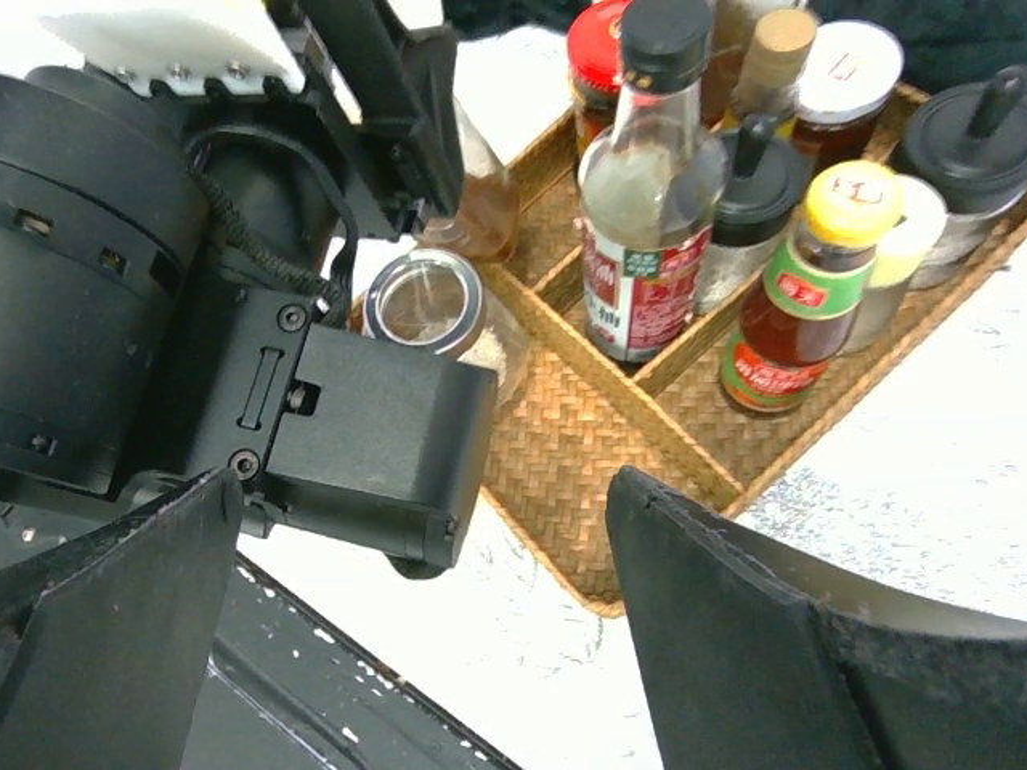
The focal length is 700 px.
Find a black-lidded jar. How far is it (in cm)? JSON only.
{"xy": [976, 140], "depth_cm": 33.6}
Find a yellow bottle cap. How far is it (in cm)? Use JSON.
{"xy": [854, 199], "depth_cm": 25.9}
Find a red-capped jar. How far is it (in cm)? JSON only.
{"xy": [594, 32], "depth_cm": 37.6}
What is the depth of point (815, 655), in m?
0.069
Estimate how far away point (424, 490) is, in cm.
14.9
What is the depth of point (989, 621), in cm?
6.8
